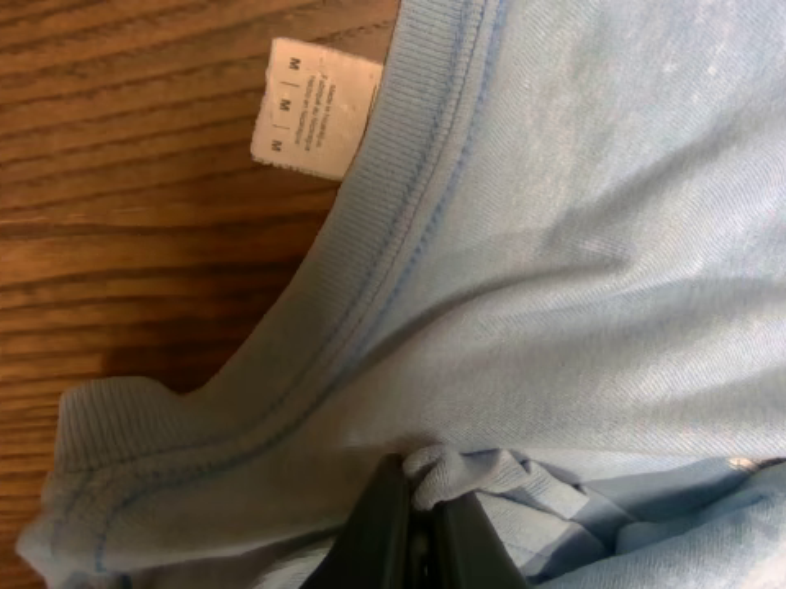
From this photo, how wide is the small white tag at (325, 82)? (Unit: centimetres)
2.2

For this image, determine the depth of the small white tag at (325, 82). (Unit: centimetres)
11.4

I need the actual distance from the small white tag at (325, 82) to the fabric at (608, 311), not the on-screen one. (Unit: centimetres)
8.4

